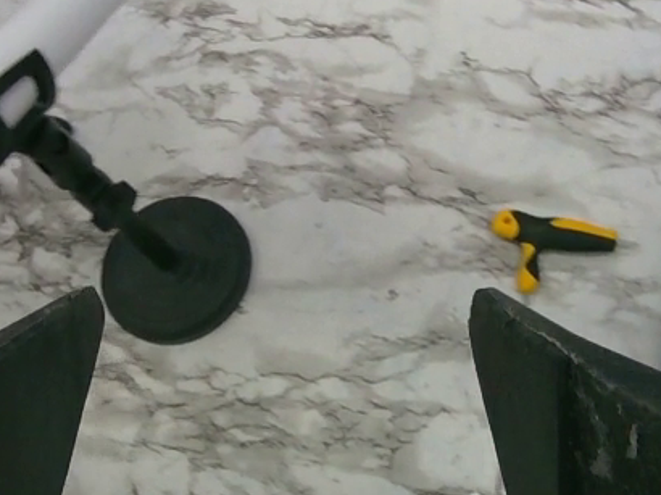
How much farther the spot at x=455, y=39 is than the spot at x=552, y=361 from the camera: sixteen inches.
The camera depth at the spot at x=194, y=413 is seventeen inches.
Seen from the camera, of the spot at x=37, y=113 and the spot at x=218, y=442 the further one is the spot at x=218, y=442.
The distance from the camera to the spot at x=392, y=0 is twenty-one inches.
In camera coordinates, the spot at x=265, y=160 has a depth of nineteen inches.
